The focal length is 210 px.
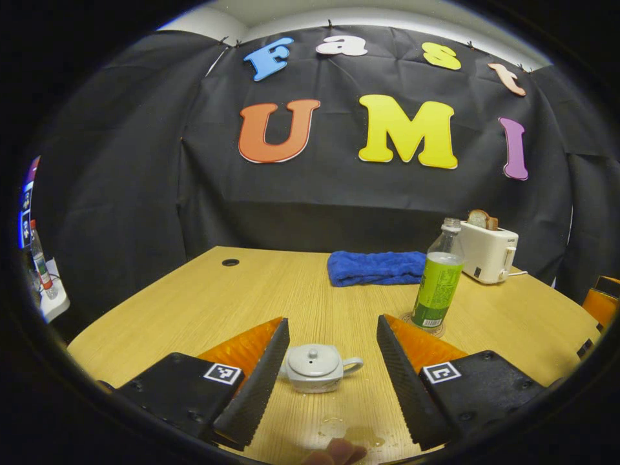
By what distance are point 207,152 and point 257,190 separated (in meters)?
0.286

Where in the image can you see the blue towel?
(373, 267)

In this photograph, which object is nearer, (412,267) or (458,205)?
(412,267)

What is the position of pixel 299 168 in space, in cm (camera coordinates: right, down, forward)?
(-3.6, -23.7, 64.1)

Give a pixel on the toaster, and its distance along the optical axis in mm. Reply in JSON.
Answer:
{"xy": [487, 252], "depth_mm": 363}

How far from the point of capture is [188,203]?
0.727 meters

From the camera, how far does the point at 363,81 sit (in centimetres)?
55.0

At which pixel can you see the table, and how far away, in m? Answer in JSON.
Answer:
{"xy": [209, 303], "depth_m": 0.360}

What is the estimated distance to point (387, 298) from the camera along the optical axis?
38.7 cm

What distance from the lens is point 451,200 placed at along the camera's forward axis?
0.564 metres

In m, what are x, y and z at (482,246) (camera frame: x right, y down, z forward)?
(0.430, 0.038, 0.386)

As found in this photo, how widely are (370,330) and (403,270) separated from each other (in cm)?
21.6

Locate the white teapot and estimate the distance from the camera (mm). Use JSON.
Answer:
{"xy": [316, 367], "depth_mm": 150}

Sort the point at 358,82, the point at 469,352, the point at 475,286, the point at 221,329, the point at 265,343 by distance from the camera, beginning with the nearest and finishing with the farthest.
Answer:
the point at 265,343 → the point at 469,352 → the point at 221,329 → the point at 475,286 → the point at 358,82

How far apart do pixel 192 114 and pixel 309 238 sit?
78.4cm

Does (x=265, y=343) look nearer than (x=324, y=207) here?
Yes

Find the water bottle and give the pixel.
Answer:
(437, 281)

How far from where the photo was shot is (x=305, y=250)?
69.5 centimetres

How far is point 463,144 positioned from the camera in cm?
50.8

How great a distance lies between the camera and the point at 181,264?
72.9 centimetres

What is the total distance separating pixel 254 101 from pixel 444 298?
2.950 feet

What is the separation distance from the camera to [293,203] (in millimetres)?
658
